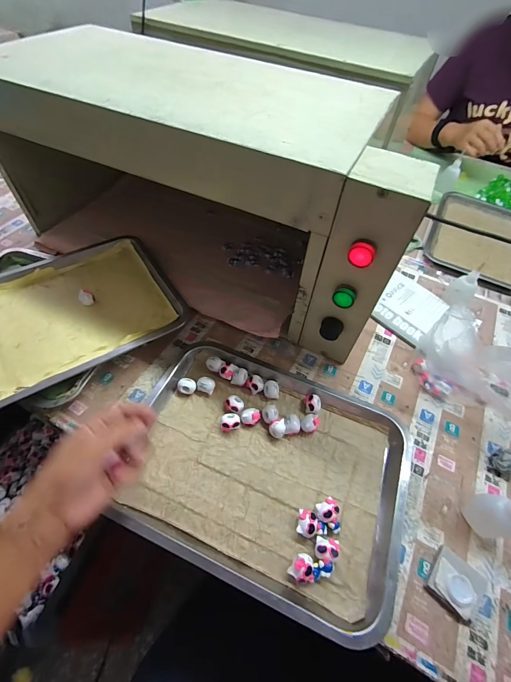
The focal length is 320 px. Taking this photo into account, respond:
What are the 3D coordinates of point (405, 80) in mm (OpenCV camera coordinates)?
(240, -416, 506)

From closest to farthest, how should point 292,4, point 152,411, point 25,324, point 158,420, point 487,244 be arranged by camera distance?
point 152,411 → point 158,420 → point 25,324 → point 487,244 → point 292,4

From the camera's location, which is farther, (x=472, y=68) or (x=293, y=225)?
(x=472, y=68)

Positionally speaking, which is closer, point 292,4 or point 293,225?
point 293,225

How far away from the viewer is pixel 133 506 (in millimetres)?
366

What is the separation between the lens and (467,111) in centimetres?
85.6

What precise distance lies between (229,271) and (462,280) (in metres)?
0.42

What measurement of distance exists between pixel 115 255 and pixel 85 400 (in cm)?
27.9

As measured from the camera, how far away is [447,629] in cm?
32.7

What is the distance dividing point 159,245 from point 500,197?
82.7 cm

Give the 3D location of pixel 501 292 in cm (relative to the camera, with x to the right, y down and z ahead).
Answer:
(48.1, -9.4, 61.9)

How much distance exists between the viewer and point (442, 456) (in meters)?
0.43

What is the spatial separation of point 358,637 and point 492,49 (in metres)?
1.20

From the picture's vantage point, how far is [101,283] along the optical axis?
552mm

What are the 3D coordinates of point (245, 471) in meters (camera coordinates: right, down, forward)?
(-0.013, 0.165, 0.402)

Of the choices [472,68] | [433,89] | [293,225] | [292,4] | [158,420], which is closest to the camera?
[293,225]

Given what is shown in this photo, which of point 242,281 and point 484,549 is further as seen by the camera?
point 242,281

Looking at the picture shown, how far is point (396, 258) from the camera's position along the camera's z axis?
0.34m

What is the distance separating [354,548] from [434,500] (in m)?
0.12

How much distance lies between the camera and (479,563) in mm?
362

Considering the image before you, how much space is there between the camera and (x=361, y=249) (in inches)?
13.38

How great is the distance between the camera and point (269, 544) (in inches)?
14.17

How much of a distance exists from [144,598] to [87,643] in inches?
5.84
